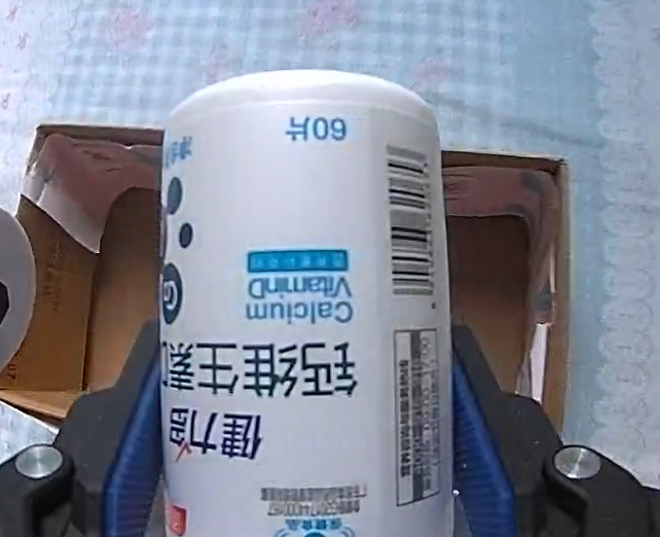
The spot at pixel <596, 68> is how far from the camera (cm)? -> That's 40.5 cm.
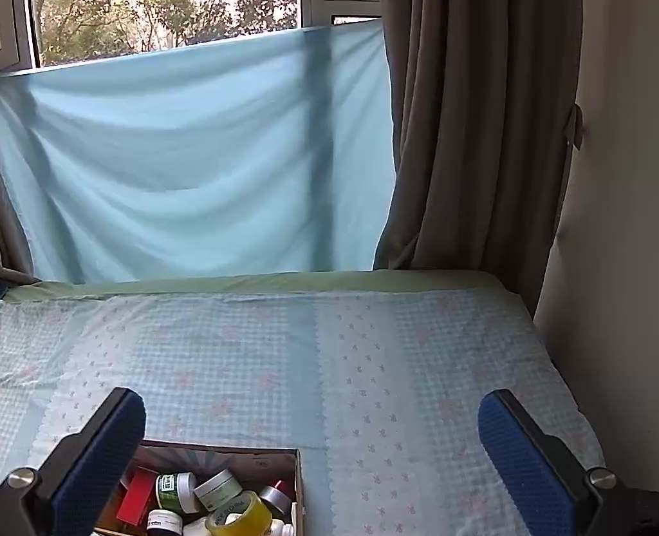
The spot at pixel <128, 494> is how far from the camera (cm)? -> That's 50.0 cm.
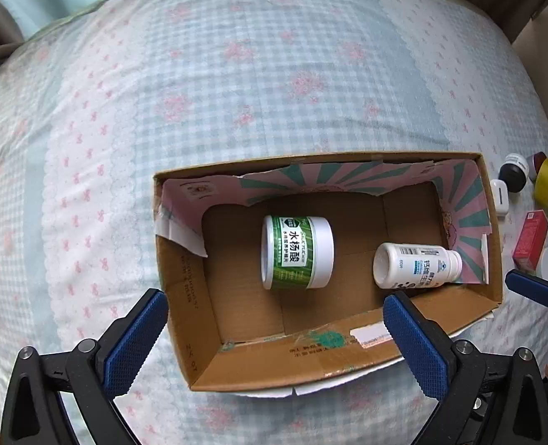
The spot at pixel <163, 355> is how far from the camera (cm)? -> That's 25.4 cm.
